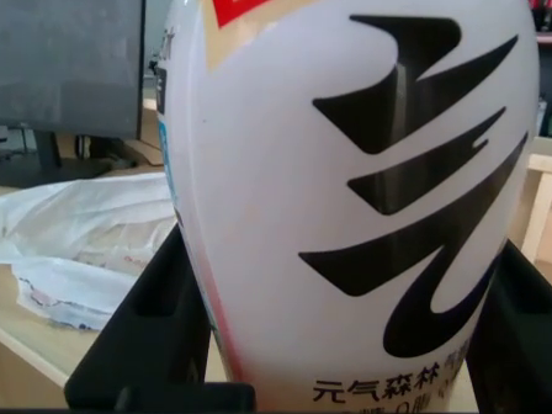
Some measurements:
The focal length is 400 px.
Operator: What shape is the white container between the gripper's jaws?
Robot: Rounded, like a cylinder
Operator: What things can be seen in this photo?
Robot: A white bottle with black markings between black gripper jaws, a whitish plastic bag on a table, and a dark monitor on a stand.
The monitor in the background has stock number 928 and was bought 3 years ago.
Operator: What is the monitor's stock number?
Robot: 928
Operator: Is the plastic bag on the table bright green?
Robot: No, the plastic bag is whitish.
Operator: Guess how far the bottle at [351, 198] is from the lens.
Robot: about 0.058 m
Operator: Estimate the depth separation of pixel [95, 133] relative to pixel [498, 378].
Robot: about 0.746 m
